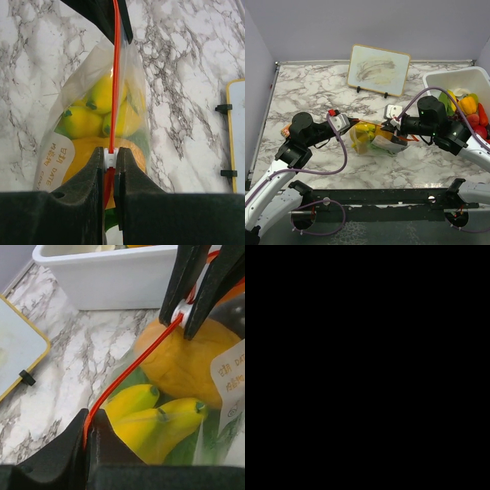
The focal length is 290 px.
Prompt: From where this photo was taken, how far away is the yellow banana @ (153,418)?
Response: 0.176 m

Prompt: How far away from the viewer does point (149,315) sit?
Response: 0.562 m

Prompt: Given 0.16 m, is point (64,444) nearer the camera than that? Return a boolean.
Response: True

